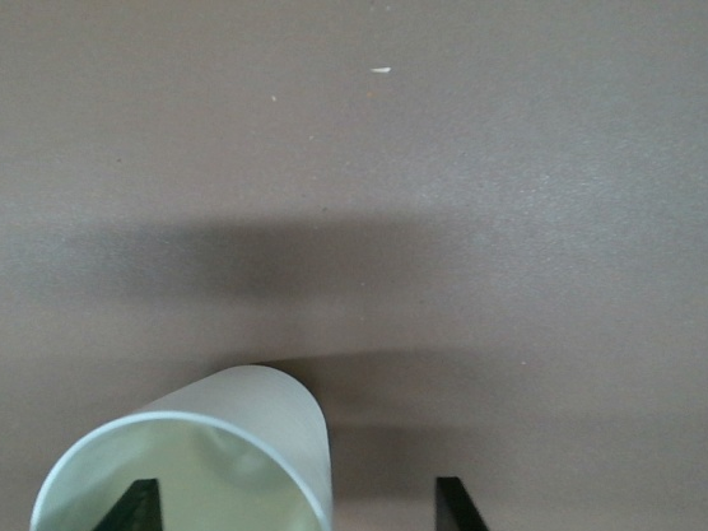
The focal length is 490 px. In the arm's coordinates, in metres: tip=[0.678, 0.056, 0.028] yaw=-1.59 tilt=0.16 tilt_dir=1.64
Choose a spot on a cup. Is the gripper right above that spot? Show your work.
Cup: at (268, 522)
Where the gripper would land: (312, 450)
Gap right in the picture ~ -0.014 m
Gap up in the picture ~ -0.019 m
Picture right, in the arm's axes = (cos(yaw), sin(yaw)) = (cos(-1.59), sin(-1.59)) = (-0.019, -1.000)
Picture up, in the arm's axes = (-sin(yaw), cos(yaw)) = (1.000, -0.019)
Move = gap right * picture right + gap up * picture up = -0.014 * (-0.019, -1.000) + (-0.019) * (1.000, -0.019) = (-0.019, 0.014) m
New position = tip + move = (0.678, 0.056) + (-0.019, 0.014) = (0.659, 0.070) m
Length of the move = sqrt((-0.019)**2 + 0.014**2) = 0.024 m
Lined up (within 0.02 m)? 0.024 >= 0.02, so no
